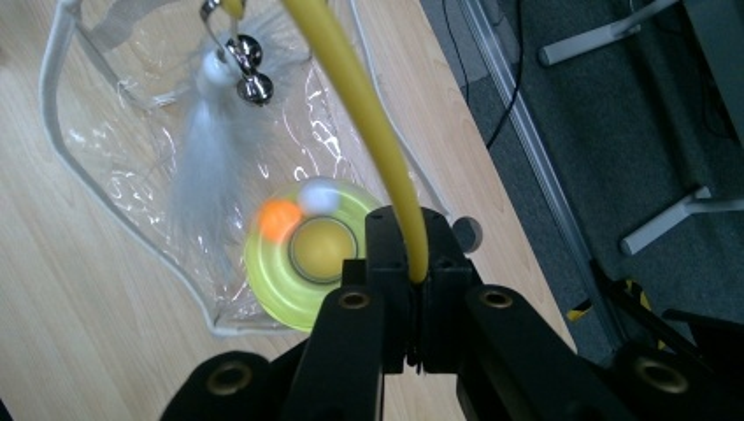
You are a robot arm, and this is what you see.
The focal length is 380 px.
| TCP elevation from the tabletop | 13.8 in |
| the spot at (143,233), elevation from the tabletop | 0.0 in |
